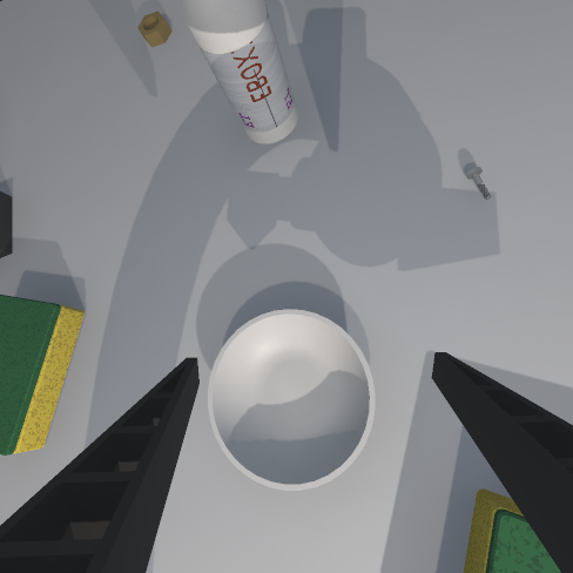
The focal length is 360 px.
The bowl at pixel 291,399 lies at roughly 23cm from the camera.
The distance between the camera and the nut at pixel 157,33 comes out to 34cm.
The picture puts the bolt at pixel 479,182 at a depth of 23cm.
